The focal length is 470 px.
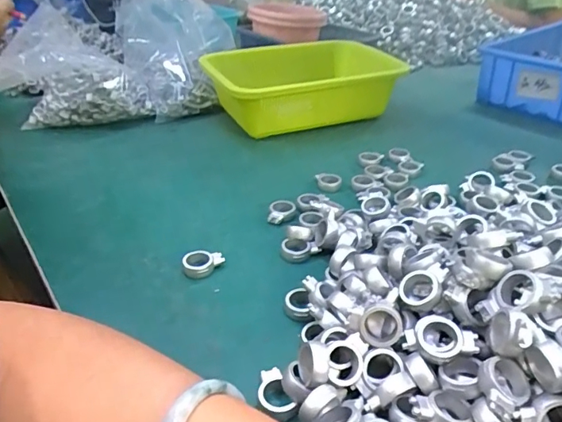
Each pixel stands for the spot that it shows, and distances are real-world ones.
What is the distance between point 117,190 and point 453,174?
380 mm

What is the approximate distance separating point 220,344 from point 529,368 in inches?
7.54

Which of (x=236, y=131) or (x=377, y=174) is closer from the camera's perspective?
(x=377, y=174)

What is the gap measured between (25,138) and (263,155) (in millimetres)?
334

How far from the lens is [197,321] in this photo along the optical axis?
1.127ft

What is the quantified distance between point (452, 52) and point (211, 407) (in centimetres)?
91.0

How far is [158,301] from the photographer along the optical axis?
361mm

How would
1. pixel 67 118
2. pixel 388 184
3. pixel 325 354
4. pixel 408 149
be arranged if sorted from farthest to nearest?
1. pixel 67 118
2. pixel 408 149
3. pixel 388 184
4. pixel 325 354

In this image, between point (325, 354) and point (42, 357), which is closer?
point (42, 357)

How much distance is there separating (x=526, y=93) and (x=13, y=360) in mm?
708

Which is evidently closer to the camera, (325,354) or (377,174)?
(325,354)

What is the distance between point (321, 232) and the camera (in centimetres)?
40.5

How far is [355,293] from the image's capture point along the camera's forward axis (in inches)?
12.77

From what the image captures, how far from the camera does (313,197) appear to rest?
47.7 cm

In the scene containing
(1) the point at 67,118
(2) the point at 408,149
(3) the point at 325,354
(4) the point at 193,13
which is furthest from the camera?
(4) the point at 193,13

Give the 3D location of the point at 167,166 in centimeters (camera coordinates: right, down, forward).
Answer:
(-13.8, -5.4, 57.4)

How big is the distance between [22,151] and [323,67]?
0.47m

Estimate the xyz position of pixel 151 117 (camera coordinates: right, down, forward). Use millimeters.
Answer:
(-189, -136, 682)

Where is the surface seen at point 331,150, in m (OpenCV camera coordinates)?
(0.063, -0.076, 0.590)

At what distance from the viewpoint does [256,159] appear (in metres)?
0.57

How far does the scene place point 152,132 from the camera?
2.174ft

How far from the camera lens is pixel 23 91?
750 millimetres

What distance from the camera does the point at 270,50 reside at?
73.1 centimetres
